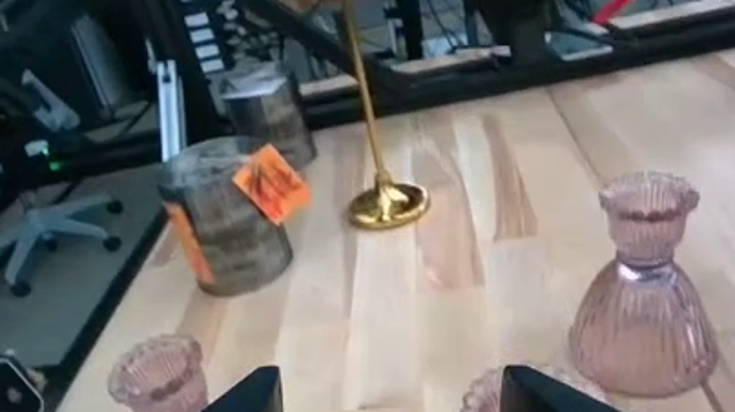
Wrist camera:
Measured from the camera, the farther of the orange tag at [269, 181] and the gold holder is the gold holder.
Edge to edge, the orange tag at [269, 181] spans 0.045 m.
